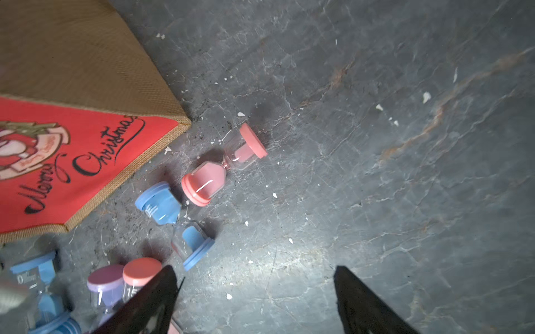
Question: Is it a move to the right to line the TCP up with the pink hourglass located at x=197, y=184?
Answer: no

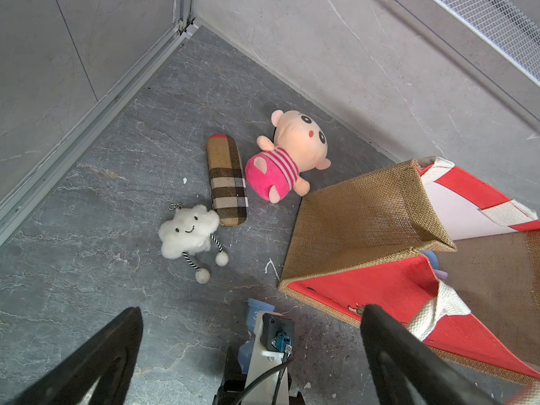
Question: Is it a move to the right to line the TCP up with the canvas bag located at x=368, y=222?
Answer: yes

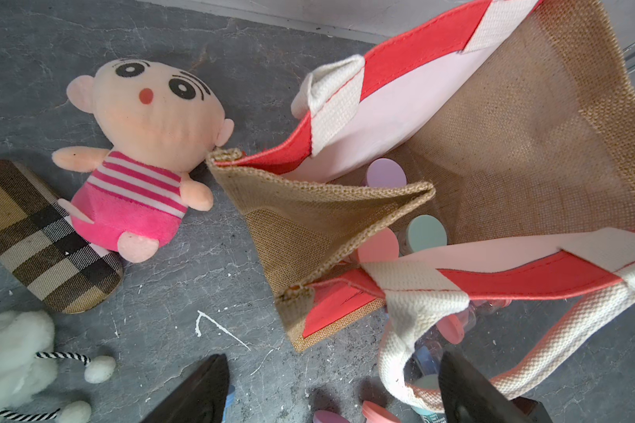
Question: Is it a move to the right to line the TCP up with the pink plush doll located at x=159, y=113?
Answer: no

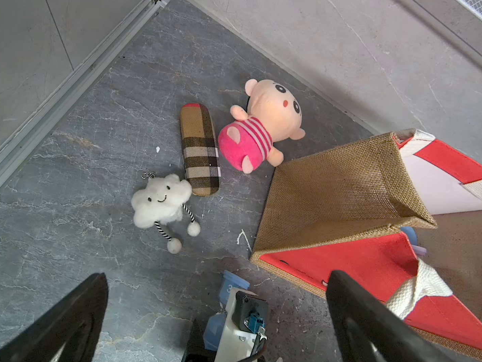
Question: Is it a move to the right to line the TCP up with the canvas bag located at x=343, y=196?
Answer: yes

